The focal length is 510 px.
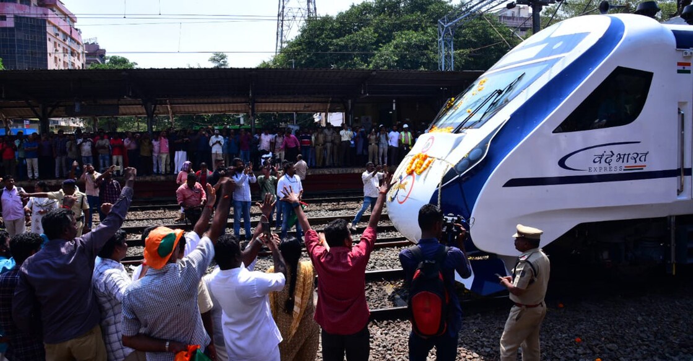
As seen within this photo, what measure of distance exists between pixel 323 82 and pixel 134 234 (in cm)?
947

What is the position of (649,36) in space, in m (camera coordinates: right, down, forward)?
(3.72, -1.77, 6.20)

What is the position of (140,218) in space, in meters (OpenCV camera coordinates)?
(-5.34, 0.98, 13.08)

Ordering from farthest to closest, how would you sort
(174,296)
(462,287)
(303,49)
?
(303,49) > (462,287) > (174,296)

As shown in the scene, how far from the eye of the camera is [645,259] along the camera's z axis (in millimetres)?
6660

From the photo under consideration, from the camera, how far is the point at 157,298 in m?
3.00

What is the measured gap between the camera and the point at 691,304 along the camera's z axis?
681cm

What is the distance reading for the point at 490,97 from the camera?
670 cm

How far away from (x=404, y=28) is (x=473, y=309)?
38.2 metres

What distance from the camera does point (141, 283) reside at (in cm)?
303

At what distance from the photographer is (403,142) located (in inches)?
730

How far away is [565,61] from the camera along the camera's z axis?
19.9 ft

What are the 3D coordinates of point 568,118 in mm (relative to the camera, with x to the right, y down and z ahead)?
(2589, -723, 5898)

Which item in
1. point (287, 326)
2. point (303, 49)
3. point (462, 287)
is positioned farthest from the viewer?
point (303, 49)

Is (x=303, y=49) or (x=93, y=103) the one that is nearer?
(x=93, y=103)

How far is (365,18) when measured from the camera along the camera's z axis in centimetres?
4409

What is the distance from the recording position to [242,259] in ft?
12.1

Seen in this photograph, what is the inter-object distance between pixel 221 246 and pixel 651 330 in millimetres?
5349

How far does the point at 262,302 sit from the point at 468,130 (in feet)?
12.4

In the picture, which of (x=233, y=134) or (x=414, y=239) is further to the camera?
(x=233, y=134)

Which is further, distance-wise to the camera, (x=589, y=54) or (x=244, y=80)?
(x=244, y=80)

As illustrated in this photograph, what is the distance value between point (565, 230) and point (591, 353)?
4.53ft

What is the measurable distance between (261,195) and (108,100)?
11.1 metres
